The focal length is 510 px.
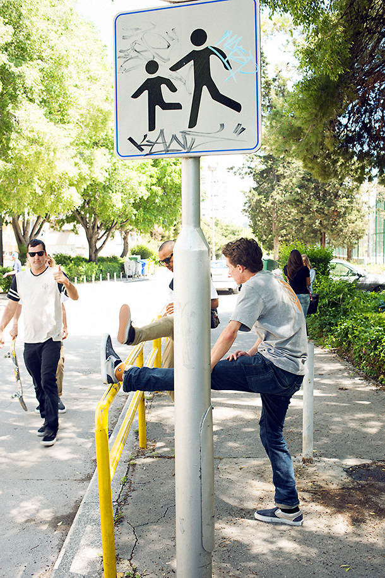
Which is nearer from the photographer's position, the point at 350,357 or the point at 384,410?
the point at 384,410

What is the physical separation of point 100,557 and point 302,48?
7.13m

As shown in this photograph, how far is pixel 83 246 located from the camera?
65.9 metres

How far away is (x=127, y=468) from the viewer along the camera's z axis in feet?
14.3

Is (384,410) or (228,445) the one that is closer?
(228,445)

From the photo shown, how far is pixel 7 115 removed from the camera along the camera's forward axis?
1670 cm

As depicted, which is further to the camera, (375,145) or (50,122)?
(50,122)

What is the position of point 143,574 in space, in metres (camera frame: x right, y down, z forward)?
(-0.28, 1.62, 2.89)

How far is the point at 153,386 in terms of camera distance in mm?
3137

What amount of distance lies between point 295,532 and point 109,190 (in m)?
26.0

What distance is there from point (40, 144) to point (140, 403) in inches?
547

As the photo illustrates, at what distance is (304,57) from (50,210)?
14202 millimetres

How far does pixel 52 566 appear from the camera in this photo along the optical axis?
3131 mm

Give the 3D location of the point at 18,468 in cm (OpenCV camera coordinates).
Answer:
(-155, 160, 456)

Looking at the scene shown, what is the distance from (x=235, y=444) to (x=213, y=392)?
2068 mm

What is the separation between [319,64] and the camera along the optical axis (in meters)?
7.20

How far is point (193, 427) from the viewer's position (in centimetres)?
246

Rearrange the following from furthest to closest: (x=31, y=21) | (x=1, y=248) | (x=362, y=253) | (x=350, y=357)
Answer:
1. (x=362, y=253)
2. (x=1, y=248)
3. (x=31, y=21)
4. (x=350, y=357)

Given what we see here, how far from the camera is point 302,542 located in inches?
125

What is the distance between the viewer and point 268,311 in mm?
3225

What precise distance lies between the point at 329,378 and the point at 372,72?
16.6ft

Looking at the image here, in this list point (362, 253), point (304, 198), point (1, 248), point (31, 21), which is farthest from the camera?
point (362, 253)

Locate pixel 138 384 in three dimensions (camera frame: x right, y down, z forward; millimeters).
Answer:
(-334, 591, 3166)
